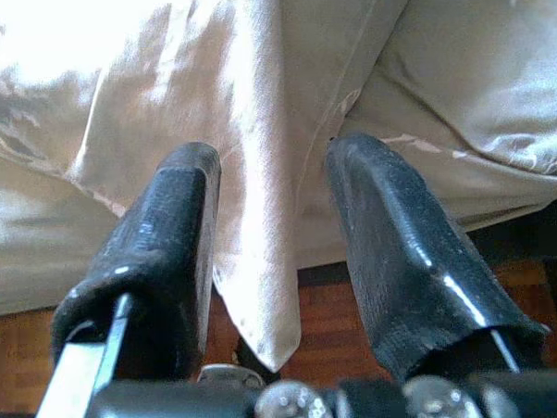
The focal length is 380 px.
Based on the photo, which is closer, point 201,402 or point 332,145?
point 201,402

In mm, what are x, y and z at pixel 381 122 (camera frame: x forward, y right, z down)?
(279, 77, -64)

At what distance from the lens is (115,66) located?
0.17 meters

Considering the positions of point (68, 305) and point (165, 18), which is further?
point (165, 18)

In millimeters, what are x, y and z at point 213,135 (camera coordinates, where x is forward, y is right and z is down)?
(171, -30, -34)

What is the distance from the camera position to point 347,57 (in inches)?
8.93

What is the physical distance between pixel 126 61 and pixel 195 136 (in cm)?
4.6

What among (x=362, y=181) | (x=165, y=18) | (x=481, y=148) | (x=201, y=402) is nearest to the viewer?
(x=201, y=402)

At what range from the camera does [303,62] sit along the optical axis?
19.7 cm

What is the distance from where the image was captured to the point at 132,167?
0.632 ft

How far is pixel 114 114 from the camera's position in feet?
0.57

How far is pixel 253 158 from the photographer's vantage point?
16.8 centimetres

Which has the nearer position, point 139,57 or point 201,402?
point 201,402

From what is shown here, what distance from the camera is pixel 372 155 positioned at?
7.6 centimetres

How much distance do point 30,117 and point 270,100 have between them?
0.14m

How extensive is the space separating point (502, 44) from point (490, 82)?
0.119 ft

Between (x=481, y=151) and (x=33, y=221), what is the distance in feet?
1.17

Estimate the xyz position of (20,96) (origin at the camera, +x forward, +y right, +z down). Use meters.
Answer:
(0.195, -0.138, -0.060)

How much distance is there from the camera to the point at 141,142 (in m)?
0.18

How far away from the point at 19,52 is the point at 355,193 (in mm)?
205

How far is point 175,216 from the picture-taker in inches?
2.37

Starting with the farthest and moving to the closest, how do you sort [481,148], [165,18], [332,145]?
[481,148] > [165,18] > [332,145]

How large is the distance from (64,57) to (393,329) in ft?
0.64
